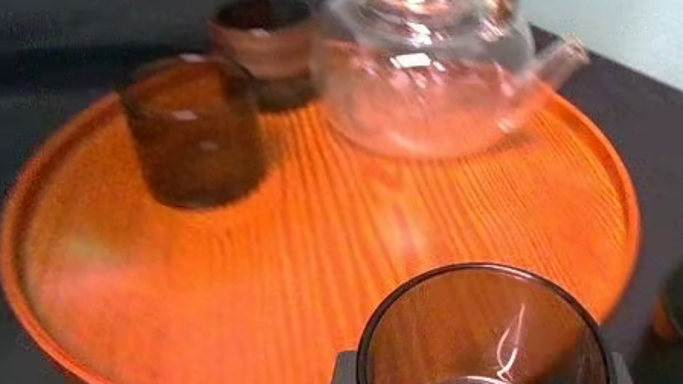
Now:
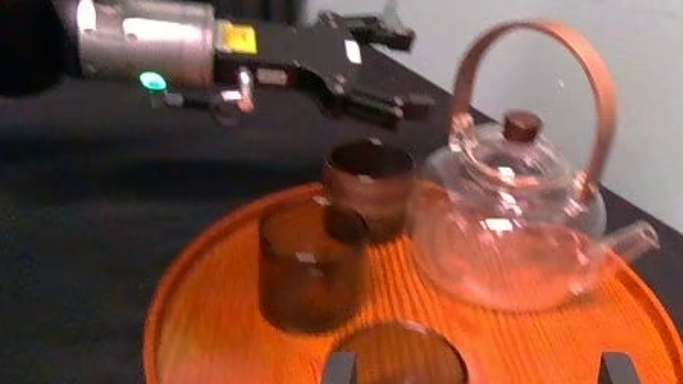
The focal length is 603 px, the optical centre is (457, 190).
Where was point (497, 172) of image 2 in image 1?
[402, 1]
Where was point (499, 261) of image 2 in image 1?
[418, 105]
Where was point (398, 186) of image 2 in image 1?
[297, 39]
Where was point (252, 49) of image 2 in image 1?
out of view
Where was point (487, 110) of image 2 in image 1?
out of view
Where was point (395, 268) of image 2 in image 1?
[307, 132]
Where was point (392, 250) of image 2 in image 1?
[303, 114]
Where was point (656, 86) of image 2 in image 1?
out of view
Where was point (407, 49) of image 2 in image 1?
out of view
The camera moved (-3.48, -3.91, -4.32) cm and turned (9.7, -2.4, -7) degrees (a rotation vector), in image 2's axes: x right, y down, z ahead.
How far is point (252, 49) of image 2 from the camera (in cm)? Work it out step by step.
In image 1: out of view, so can't triangulate
Estimated depth ≈ 39.9 cm
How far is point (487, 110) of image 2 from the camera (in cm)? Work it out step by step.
In image 1: out of view, so can't triangulate
Estimated depth ≈ 76.3 cm
